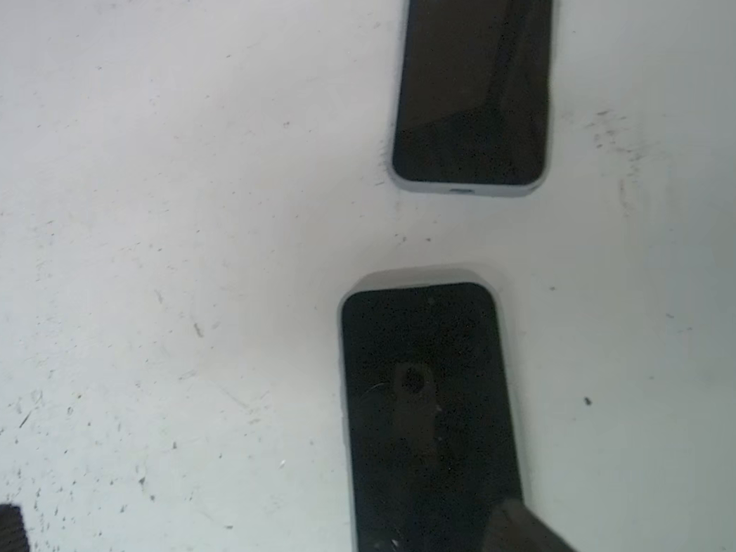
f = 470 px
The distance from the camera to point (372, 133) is 27 centimeters.
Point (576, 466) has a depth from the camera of 23 centimeters.
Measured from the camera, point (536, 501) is 23 centimeters away.
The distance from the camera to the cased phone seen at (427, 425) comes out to 23 centimeters.
